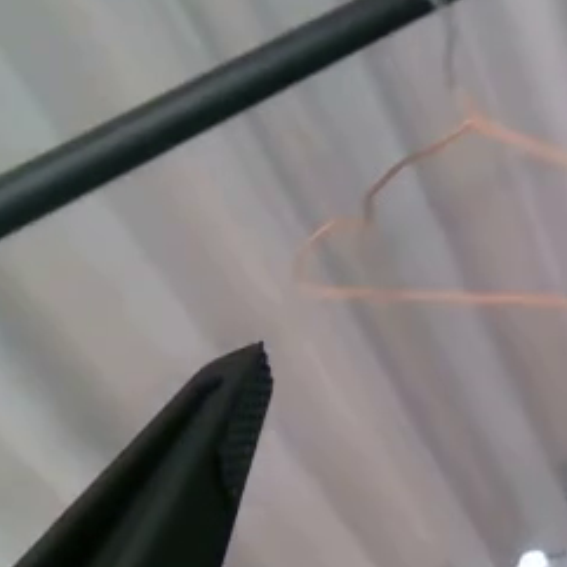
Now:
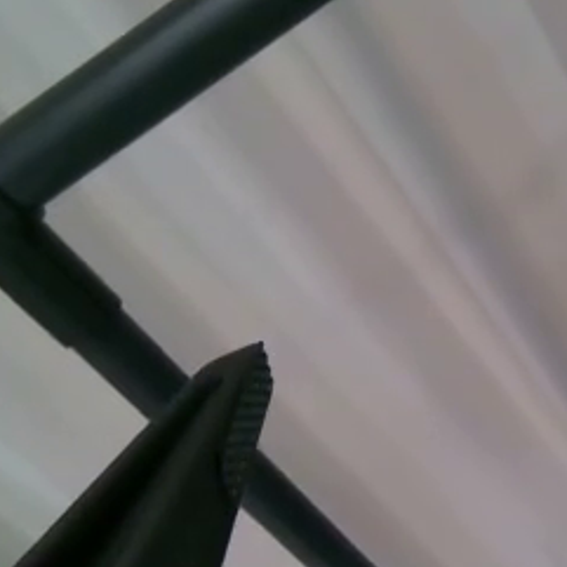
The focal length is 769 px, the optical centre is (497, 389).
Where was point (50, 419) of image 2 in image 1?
out of view
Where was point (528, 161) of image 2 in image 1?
[153, 372]
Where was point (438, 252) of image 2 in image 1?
[62, 457]
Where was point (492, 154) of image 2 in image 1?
[116, 367]
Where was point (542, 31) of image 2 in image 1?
[158, 264]
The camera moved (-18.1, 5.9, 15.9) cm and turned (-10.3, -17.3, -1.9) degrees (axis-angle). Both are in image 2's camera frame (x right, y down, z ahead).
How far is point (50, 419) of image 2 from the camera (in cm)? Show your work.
Same point in image 1: out of view, so can't triangulate
Estimated depth ~ 92.8 cm
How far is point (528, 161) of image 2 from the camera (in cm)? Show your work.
Same point in image 1: (153, 372)
Lens distortion: small
Corrected for the turn = (153, 372) rotated by (10.3, 17.3, 1.9) degrees = (405, 231)
Shift in x = 405 - 528 = -123 px
Pixels from centre = 405 - 497 = -92 px
Depth = (focal length * move right - pixels from centre * move ahead) / shift = (769 * (-18.1) - (-92) * 15.9) / (-123) = (-13918.9 - (-1462.8)) / (-123) = -12456.1 / (-123) = 101.3 cm
